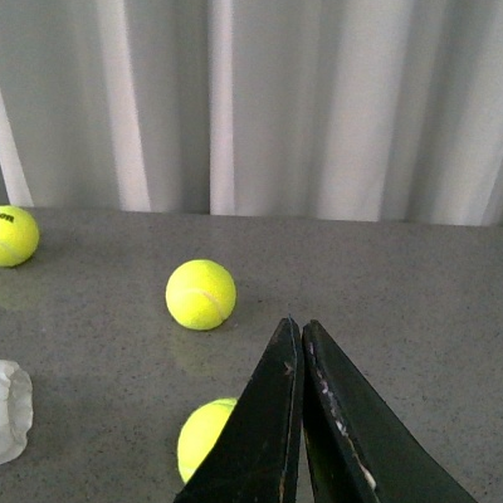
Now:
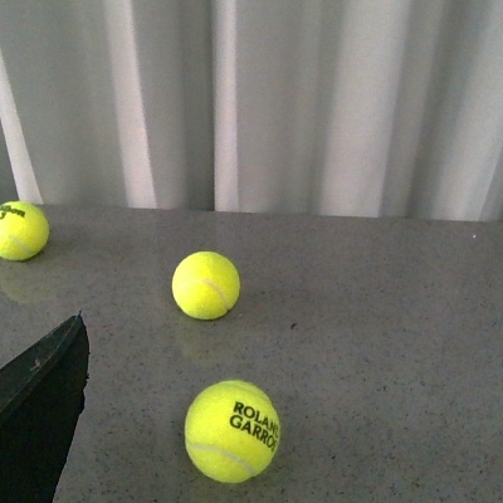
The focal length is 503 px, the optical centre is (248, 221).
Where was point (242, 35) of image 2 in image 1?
[238, 35]
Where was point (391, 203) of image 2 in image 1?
[391, 207]
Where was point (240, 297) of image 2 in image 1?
[236, 306]
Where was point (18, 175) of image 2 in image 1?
[7, 176]
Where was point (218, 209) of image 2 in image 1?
[213, 212]
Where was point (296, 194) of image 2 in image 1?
[293, 197]
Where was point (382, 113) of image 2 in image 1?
[383, 116]
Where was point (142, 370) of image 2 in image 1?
[134, 384]
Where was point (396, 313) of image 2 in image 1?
[397, 323]
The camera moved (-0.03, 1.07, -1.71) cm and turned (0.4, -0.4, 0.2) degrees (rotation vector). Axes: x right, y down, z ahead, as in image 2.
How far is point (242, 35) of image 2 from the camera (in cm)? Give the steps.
Match in image 1: (238, 35)
Lens distortion: small
With the camera's turn undone = (238, 35) rotated by (-0.4, 0.4, -0.2) degrees = (241, 39)
Shift in y = 39 - 35 = 4 px, too small to triangulate
Estimated depth ≈ 58.3 cm
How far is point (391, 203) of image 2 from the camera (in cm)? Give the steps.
Match in image 1: (391, 207)
Lens distortion: small
With the camera's turn undone = (391, 207) rotated by (-0.4, 0.4, -0.2) degrees = (395, 210)
Shift in y = 210 - 203 = 7 px, too small to triangulate
Estimated depth ≈ 73.9 cm
